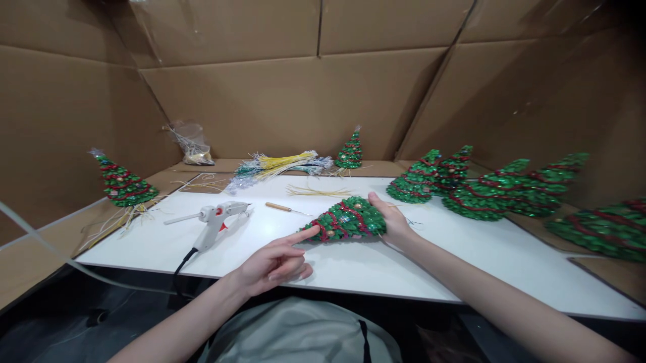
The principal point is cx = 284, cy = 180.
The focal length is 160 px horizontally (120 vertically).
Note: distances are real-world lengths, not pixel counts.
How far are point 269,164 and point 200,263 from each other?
0.42 metres

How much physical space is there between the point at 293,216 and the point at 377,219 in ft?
0.57

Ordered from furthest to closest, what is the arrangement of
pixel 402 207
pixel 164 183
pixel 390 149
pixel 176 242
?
pixel 390 149 > pixel 164 183 > pixel 402 207 > pixel 176 242

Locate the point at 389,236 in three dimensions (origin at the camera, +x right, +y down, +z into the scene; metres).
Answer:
(0.176, 0.125, 0.264)

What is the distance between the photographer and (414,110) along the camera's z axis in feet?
1.72

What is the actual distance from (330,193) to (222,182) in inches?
14.04

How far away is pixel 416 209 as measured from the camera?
38.8cm

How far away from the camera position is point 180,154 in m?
0.72

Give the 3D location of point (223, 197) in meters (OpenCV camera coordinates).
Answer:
(-0.180, 0.068, 0.462)

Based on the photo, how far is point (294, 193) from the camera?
46.5 centimetres

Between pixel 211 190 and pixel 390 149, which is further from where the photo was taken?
pixel 390 149

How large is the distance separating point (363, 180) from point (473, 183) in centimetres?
23.2

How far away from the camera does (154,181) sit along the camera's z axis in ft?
1.80

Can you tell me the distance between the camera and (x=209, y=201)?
1.467 feet

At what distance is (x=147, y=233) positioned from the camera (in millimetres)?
348

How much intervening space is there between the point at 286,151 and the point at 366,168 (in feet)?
1.50

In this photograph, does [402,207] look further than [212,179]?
No

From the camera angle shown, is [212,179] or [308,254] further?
[212,179]

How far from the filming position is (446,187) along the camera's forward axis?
16.33 inches

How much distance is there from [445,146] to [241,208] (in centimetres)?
75.1

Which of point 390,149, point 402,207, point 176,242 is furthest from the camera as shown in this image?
point 390,149

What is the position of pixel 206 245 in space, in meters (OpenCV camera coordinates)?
(-0.145, 0.160, 0.292)

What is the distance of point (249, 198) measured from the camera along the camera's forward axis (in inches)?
17.66
